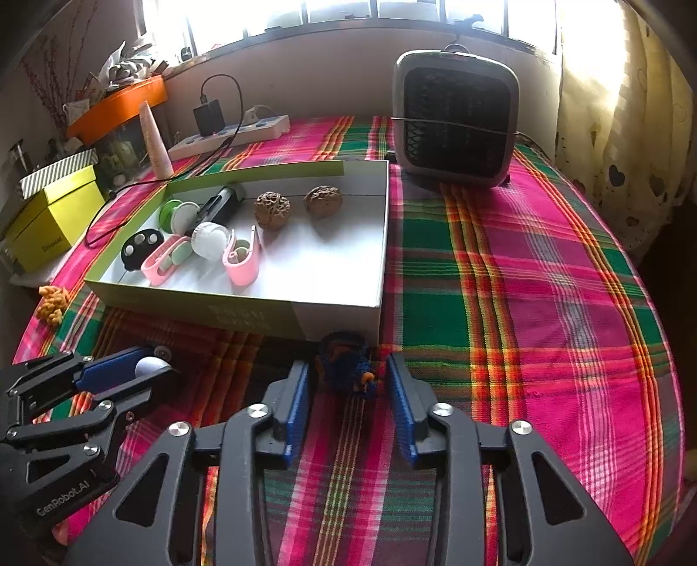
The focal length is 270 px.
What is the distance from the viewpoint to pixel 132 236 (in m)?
0.184

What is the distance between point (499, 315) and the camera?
13.9 centimetres

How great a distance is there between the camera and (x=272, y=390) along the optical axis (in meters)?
0.090

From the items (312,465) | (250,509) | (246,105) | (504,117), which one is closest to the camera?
(250,509)

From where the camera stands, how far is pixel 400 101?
189 millimetres

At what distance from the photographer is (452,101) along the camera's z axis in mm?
169

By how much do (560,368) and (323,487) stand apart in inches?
5.42

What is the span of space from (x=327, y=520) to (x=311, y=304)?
96 millimetres

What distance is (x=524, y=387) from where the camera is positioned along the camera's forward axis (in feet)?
0.359

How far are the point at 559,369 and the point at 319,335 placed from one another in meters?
0.136

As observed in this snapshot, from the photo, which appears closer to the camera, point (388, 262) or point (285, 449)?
point (285, 449)

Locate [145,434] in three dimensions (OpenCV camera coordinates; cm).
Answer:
(-11.5, 8.1, 10.5)

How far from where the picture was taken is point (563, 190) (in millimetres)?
236

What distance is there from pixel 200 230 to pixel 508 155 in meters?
0.264

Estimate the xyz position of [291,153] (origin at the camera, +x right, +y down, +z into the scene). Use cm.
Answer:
(-7.2, -18.2, 31.5)

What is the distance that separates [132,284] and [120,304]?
0.094 ft

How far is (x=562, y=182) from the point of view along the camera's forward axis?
0.827 feet

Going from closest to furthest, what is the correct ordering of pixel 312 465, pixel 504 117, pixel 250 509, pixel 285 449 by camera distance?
1. pixel 250 509
2. pixel 285 449
3. pixel 312 465
4. pixel 504 117

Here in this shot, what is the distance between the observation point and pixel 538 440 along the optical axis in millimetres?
55

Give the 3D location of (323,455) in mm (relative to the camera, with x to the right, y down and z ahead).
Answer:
(-10, 72, 102)

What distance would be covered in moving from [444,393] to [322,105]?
0.561 metres

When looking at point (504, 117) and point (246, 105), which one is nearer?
point (504, 117)

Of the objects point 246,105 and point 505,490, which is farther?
point 246,105
